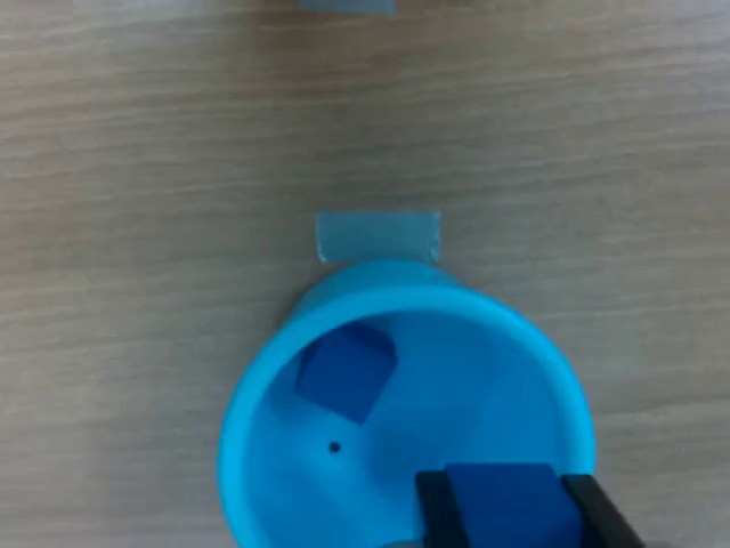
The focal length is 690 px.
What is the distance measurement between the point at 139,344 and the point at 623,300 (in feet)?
0.576

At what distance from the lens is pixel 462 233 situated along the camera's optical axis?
247 millimetres

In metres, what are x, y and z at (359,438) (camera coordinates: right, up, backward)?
(-0.001, -0.060, -0.257)

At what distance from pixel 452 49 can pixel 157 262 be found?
124mm

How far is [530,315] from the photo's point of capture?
25.5 centimetres

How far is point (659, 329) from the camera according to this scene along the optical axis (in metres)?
0.259

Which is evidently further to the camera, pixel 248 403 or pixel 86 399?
pixel 86 399

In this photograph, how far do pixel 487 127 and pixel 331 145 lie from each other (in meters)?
0.054

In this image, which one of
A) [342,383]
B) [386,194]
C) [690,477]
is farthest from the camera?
[690,477]

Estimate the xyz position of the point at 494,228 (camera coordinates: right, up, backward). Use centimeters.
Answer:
(4.6, 1.7, -24.7)

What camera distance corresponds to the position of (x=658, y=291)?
25.5 cm

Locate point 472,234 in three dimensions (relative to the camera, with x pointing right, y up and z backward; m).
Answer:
(0.039, 0.015, -0.247)

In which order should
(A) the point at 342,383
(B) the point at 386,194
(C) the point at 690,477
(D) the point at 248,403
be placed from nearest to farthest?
1. (D) the point at 248,403
2. (A) the point at 342,383
3. (B) the point at 386,194
4. (C) the point at 690,477

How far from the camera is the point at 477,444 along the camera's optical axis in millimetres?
246

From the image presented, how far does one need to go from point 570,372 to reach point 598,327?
83mm

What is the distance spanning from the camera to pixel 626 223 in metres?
0.249

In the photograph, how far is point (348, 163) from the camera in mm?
240

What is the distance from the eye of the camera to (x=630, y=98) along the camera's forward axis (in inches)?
9.42

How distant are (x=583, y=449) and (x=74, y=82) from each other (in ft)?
0.632

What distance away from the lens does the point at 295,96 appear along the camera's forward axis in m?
0.234

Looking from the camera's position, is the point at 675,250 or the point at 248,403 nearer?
the point at 248,403

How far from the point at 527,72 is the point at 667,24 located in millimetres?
49

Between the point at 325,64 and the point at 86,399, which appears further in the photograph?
the point at 86,399
